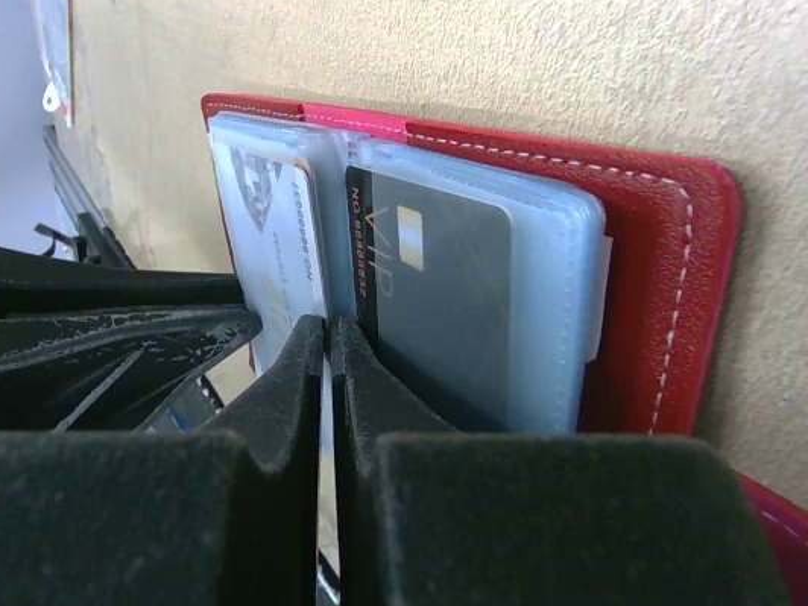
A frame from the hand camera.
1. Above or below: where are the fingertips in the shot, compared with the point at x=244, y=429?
above
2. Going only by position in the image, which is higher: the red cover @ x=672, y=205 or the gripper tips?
the red cover @ x=672, y=205
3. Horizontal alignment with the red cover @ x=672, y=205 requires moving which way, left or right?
right
